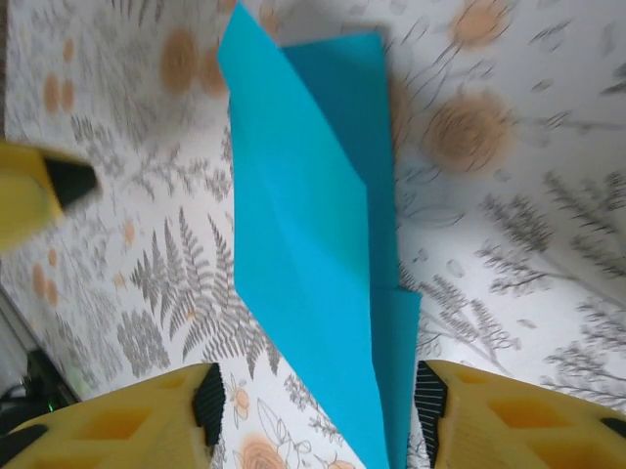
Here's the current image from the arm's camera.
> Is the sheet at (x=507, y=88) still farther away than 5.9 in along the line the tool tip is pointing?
No
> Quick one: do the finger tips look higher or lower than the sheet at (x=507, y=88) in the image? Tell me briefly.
The finger tips are lower in the image.
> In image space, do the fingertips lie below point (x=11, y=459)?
No.
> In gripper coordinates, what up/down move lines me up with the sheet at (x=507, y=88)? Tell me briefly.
Move 2.5 in up.
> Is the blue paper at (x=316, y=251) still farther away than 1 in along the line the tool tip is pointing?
Yes
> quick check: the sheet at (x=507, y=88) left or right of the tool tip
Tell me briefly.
Right, as far as I can tell.
